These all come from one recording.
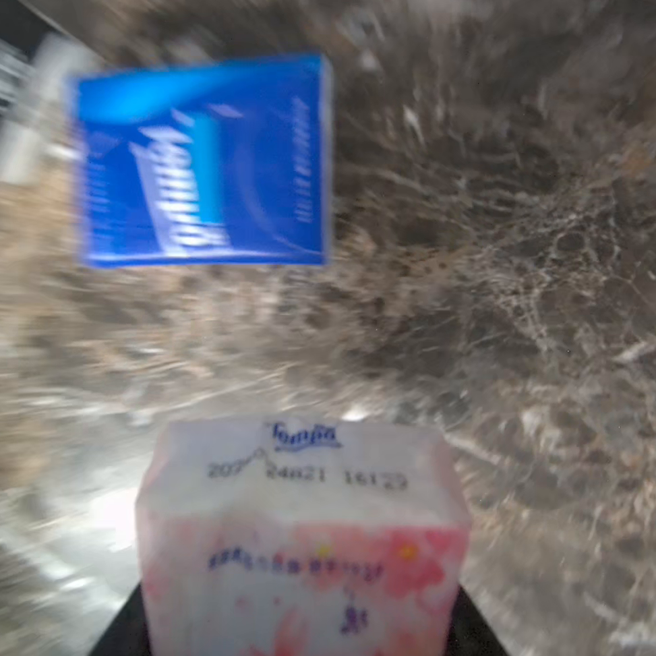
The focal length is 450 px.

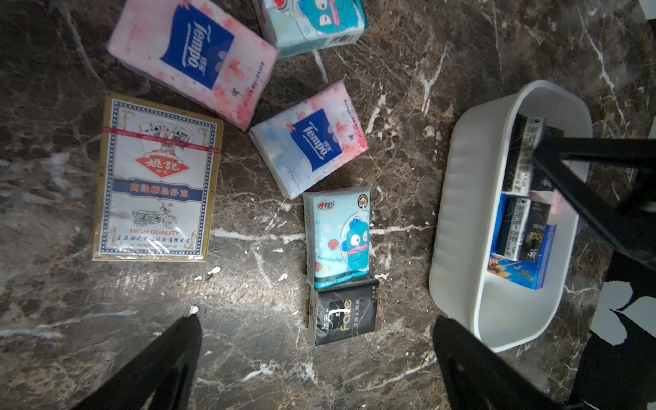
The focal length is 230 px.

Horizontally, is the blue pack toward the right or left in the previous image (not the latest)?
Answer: Left
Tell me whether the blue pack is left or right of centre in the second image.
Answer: Right
